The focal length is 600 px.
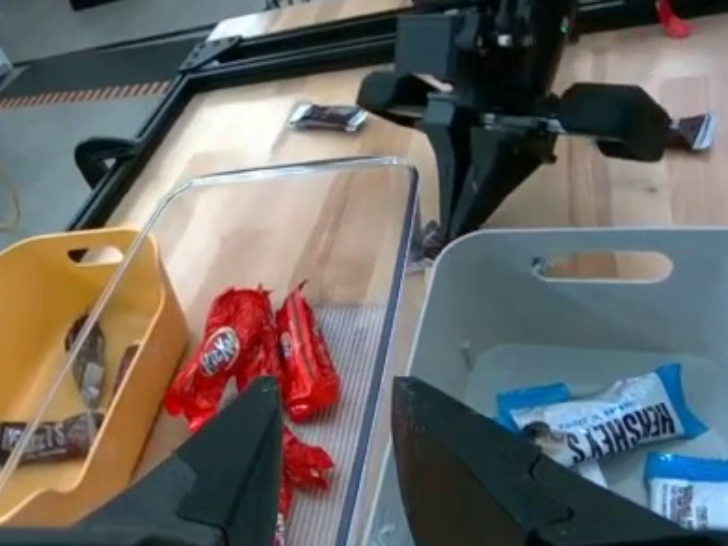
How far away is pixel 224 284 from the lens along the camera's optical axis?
438 millimetres

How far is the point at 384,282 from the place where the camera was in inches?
15.86

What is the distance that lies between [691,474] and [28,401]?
15.33 inches

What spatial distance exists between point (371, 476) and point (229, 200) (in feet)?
0.951

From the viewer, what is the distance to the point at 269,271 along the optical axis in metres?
0.437

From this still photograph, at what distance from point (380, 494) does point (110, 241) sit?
25.9 cm

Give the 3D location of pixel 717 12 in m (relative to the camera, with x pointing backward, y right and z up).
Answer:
(-0.516, 0.272, 0.203)

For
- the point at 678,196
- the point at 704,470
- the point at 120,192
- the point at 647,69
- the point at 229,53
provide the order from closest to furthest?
the point at 704,470
the point at 678,196
the point at 647,69
the point at 120,192
the point at 229,53

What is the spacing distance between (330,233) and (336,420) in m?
0.160

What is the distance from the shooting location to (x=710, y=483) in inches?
10.09

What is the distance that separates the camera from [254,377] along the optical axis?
13.55 inches

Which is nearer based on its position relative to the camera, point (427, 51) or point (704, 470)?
point (704, 470)

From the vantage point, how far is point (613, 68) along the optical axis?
50.4 cm

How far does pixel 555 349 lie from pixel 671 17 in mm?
334

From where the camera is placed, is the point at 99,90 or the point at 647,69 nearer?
the point at 647,69

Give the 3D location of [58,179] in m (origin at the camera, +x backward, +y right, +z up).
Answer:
(-2.496, -1.335, 0.410)

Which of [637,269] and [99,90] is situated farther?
[99,90]

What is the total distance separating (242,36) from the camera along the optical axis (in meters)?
0.707

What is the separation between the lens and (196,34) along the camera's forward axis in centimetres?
320.8

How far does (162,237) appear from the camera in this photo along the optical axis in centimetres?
49.8

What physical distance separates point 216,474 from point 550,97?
336 millimetres

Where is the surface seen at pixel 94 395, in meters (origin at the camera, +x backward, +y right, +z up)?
(-0.376, -0.178, -0.081)

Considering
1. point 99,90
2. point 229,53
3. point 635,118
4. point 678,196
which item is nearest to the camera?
point 635,118
